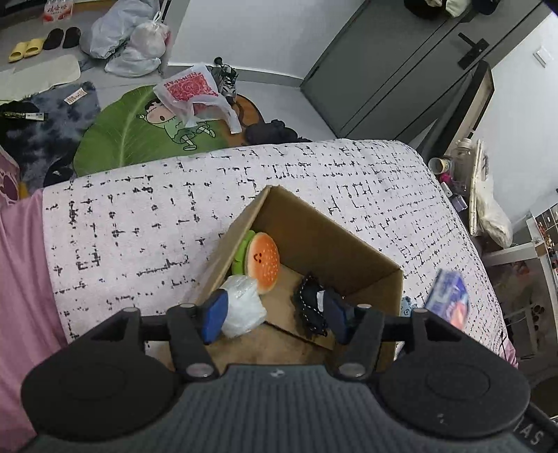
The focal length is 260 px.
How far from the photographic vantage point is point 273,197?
0.22m

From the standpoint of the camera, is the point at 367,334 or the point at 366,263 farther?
the point at 366,263

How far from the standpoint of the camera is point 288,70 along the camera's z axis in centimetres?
136.4

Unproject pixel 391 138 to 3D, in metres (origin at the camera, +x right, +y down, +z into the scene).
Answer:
(0.601, -0.492, 1.206)

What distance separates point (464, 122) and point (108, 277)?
103.0cm

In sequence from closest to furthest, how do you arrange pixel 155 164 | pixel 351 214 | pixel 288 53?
pixel 155 164, pixel 351 214, pixel 288 53

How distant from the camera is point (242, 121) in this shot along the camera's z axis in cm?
108.7

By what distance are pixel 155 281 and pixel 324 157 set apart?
32.1cm

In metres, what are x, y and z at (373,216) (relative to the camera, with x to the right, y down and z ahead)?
(0.165, -0.027, 0.420)

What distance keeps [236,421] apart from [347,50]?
1660 mm

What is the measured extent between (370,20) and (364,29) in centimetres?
7.3

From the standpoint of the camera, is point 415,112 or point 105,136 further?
point 415,112

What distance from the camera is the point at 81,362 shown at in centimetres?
4.9

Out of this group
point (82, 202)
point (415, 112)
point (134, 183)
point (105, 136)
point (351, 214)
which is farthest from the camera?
point (415, 112)

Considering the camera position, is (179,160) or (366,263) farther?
(179,160)

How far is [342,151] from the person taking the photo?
45.6 cm

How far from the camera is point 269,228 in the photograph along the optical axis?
25.1cm

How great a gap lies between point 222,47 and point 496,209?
1.42m

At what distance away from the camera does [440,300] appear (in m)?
0.14

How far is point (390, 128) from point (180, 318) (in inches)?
55.11

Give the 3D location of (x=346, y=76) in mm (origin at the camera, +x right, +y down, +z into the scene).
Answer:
(405, -911, 1283)

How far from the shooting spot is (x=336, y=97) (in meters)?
1.38

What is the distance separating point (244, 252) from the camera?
0.23m
